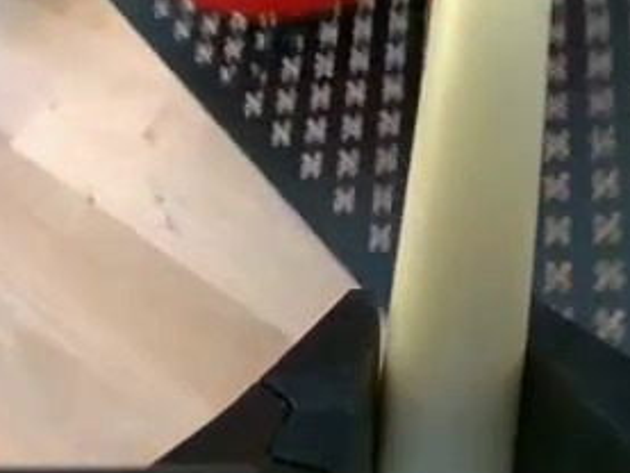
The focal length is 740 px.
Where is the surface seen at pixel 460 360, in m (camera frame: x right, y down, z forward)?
(0.017, 0.014, 0.085)

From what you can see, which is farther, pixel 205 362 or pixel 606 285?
pixel 205 362

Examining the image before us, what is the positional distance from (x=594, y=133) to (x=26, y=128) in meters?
0.405

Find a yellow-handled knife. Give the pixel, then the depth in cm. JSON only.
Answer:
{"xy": [458, 189], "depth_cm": 8.5}

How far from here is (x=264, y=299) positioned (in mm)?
366

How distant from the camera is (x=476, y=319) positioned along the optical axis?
84mm

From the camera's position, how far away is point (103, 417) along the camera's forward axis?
38.3cm

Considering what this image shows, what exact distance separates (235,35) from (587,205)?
5.09 inches

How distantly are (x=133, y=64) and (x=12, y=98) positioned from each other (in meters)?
0.099

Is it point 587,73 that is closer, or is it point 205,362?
point 587,73

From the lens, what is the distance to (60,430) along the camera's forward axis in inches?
15.44

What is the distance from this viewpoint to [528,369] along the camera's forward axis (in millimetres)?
83

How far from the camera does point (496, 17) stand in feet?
0.284

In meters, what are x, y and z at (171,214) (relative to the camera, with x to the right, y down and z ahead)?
(-0.078, -0.012, 0.410)

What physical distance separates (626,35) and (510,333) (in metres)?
0.129

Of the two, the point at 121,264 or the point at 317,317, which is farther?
the point at 121,264

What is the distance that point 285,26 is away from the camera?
0.234m

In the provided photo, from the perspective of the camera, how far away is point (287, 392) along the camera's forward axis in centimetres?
7.3
